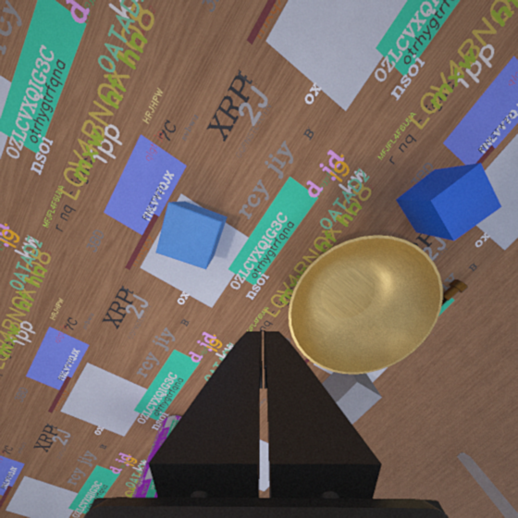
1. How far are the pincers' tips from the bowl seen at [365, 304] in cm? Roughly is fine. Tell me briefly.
Measured from the fingertips, the bowl seen at [365, 304] is 25 cm away.
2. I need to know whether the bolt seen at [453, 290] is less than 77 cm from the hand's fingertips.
yes
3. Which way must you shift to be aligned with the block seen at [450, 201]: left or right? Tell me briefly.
Relative to my fingers, the block seen at [450, 201] is on my right.
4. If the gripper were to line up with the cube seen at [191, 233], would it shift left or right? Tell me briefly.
Relative to the gripper, the cube seen at [191, 233] is on the left.
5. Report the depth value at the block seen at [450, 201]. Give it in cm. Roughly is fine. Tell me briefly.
The camera sees the block seen at [450, 201] at a depth of 23 cm.
